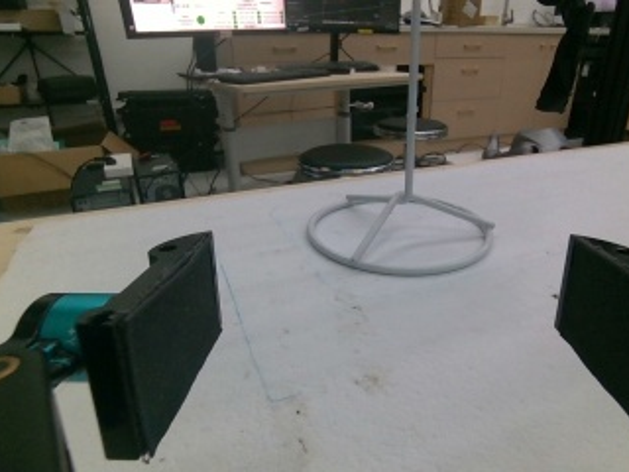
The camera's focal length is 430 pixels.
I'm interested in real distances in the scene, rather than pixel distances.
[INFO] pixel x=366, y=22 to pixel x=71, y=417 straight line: 66.7 inches
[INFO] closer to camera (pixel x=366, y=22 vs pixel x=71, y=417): pixel x=71, y=417
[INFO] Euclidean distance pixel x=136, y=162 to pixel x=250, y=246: 61.1 inches
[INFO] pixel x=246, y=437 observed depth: 6.3 inches
